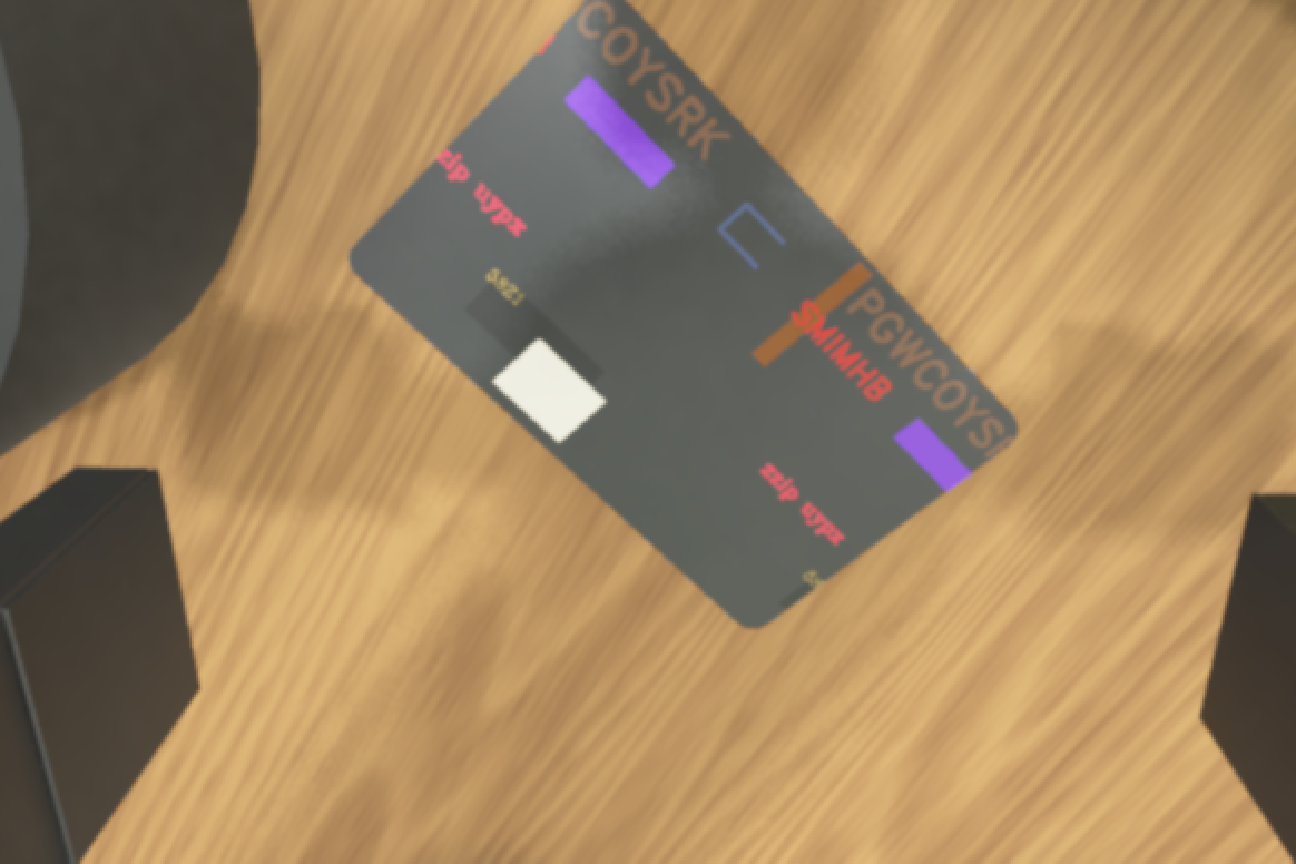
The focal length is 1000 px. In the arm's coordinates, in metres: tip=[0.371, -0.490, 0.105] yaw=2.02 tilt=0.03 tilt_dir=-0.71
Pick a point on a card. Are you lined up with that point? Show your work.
Card: pixel (680, 319)
Going straight down, the gripper lands at: (707, 359)
Gap right in the picture ~ -0.004 m
Gap up in the picture ~ 0.005 m
Picture right, in the arm's axes = (cos(yaw), sin(yaw)) = (cos(2.02), sin(2.02)) = (-0.434, 0.901)
Picture up, in the arm's axes = (-sin(yaw), cos(yaw)) = (-0.901, -0.434)
Move = gap right * picture right + gap up * picture up = -0.004 * (-0.434, 0.901) + 0.005 * (-0.901, -0.434) = (-0.003, -0.006) m
Goal = tip + move = (0.371, -0.490) + (-0.003, -0.006) = (0.368, -0.496) m
Distance to move = sqrt((-0.003)**2 + (-0.006)**2) = 0.007 m
Lined up (within 0.02 m)? 0.007 < 0.02, so yes
